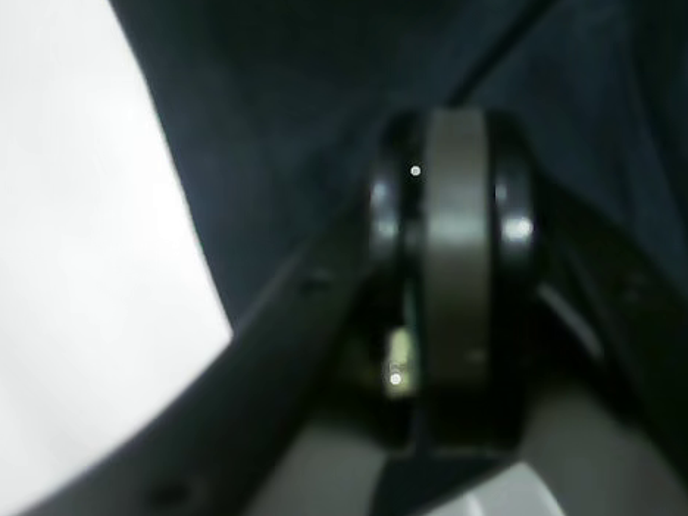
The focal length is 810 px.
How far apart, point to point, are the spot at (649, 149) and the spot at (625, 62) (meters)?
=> Somewhere around 0.025 meters.
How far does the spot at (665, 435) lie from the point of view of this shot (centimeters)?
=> It's 6.2 centimeters away.
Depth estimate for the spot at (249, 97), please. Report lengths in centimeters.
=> Roughly 20.8 centimeters from the viewpoint.
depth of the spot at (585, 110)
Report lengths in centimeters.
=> It's 21.2 centimeters away.
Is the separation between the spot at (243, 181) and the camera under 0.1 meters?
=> No
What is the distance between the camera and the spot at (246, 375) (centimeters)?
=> Looks like 7.3 centimeters.
